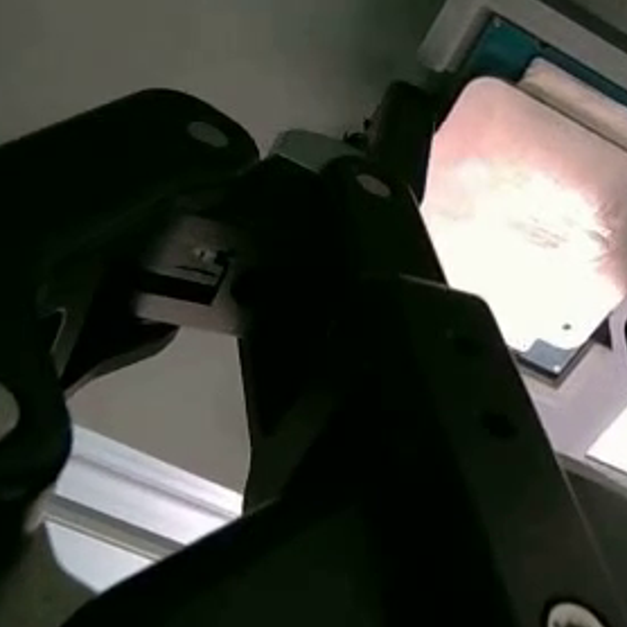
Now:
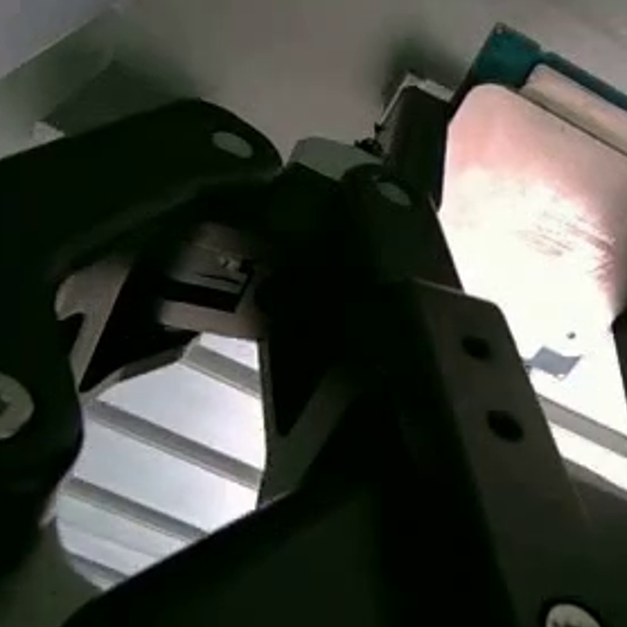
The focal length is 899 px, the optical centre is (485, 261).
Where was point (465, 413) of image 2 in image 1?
on the gripper
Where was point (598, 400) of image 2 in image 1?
hidden
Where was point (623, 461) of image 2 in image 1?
out of view
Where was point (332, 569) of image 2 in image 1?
on the gripper
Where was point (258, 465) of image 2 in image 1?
out of view
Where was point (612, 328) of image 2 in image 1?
out of view
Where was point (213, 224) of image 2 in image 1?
on the gripper
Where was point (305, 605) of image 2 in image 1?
on the gripper
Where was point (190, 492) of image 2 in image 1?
out of view
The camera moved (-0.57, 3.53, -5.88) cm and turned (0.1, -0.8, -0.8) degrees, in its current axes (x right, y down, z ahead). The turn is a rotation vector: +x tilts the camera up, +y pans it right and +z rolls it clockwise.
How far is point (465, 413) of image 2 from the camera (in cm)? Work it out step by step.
In image 1: it moves with the camera, so can't triangulate
Depth ≈ 7.7 cm
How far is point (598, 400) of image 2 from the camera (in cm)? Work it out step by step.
In image 1: hidden, so can't triangulate
Depth ≈ 28.4 cm
